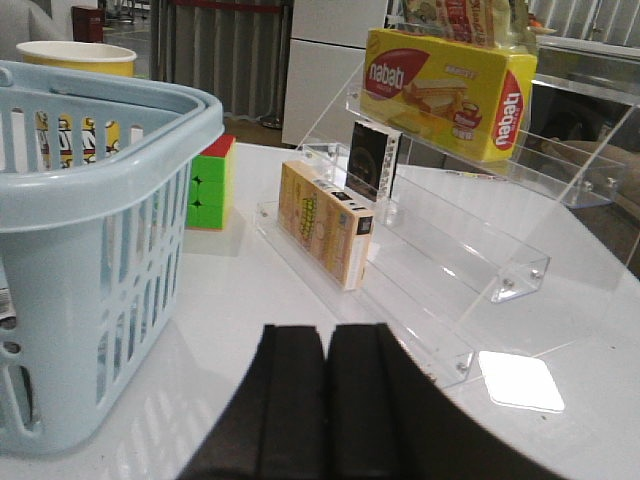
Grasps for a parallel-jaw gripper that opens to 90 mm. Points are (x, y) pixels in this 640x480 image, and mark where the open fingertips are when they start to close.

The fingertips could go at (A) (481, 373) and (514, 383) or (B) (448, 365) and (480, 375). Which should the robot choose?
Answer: B

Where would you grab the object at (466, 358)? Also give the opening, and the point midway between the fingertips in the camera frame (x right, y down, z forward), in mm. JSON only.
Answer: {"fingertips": [[446, 360], [482, 369]], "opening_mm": 29, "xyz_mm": [120, 112, 404]}

